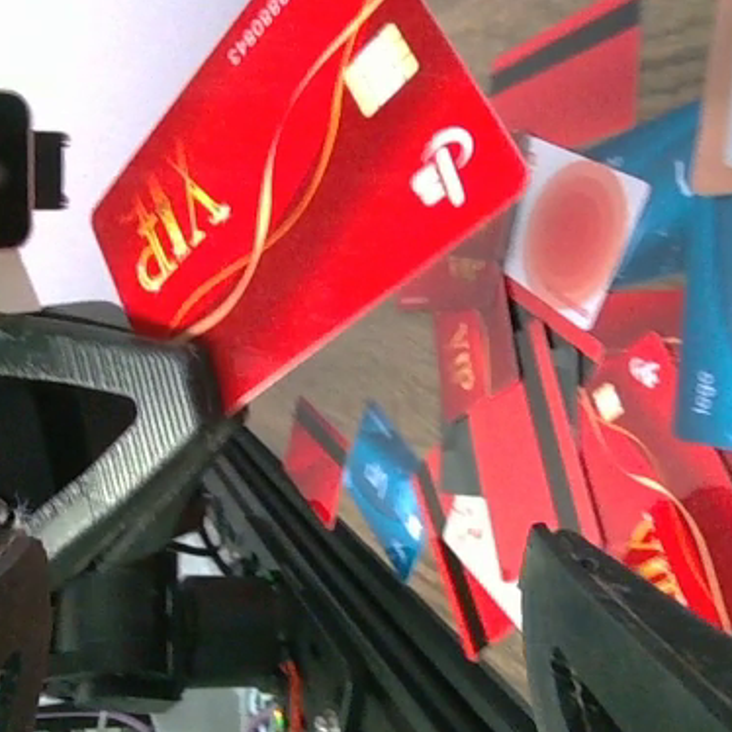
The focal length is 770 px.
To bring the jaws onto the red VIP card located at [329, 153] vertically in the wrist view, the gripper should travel 1.7 inches up.
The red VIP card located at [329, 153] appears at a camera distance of 4.4 inches.
